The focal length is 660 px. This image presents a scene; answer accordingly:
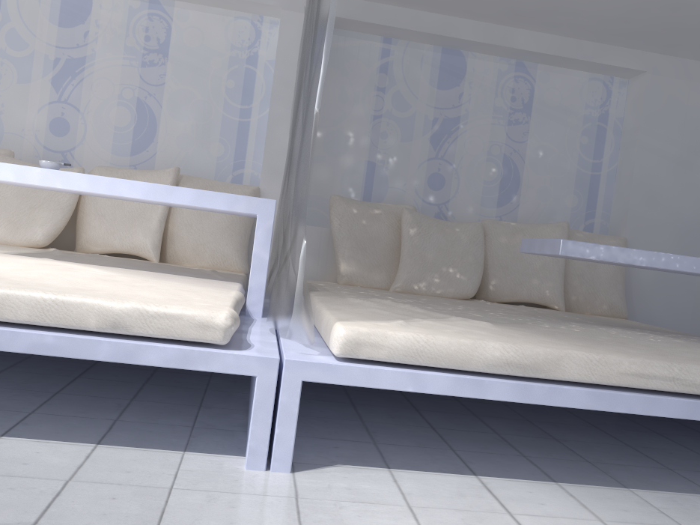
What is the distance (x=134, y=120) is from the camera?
3793 mm

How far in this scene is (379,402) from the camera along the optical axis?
106 inches

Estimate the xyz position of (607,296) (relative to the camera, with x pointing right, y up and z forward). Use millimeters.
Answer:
(1480, -194, 3817)

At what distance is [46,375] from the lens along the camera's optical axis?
2.43 m

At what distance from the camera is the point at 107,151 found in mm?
3776

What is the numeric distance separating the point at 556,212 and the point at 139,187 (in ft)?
8.80

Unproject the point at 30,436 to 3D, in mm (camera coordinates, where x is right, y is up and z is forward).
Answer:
(-852, -463, 1770)

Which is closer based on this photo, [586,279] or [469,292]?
[469,292]

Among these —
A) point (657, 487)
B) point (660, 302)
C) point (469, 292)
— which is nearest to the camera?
point (657, 487)

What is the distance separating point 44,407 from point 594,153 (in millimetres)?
3451

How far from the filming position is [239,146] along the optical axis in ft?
12.7

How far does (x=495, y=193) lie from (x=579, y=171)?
56 cm

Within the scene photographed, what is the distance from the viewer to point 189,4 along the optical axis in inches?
150

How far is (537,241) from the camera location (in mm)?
2891

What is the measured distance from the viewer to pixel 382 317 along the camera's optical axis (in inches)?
81.6

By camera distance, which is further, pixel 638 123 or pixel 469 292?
pixel 638 123

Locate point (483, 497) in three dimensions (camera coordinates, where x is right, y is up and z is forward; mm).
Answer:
(350, -617, 1746)

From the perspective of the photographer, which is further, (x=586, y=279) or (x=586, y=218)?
(x=586, y=218)

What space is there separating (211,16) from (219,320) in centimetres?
267

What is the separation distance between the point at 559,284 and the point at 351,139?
147cm

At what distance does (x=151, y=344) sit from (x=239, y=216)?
1958 mm

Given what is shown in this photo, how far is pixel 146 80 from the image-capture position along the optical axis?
379cm

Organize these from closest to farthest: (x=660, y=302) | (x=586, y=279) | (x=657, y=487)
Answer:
(x=657, y=487)
(x=586, y=279)
(x=660, y=302)
